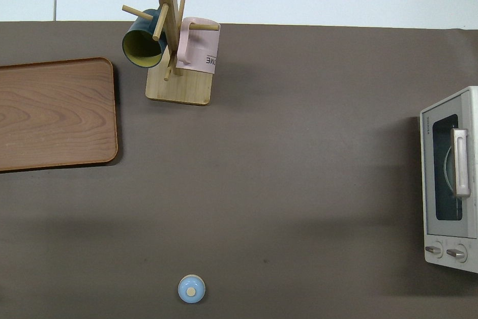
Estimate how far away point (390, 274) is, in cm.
84.0
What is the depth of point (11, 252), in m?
0.836
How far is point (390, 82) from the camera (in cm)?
88.0
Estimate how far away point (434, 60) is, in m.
0.883
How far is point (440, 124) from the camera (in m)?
0.838
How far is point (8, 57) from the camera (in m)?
0.878
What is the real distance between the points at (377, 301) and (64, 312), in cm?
74.2
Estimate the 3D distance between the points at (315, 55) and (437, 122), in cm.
33.1
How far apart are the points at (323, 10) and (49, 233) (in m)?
0.882
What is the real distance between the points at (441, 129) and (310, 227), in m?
0.391
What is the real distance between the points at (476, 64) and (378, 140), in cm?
32.5
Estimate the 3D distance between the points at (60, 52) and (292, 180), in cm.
66.4
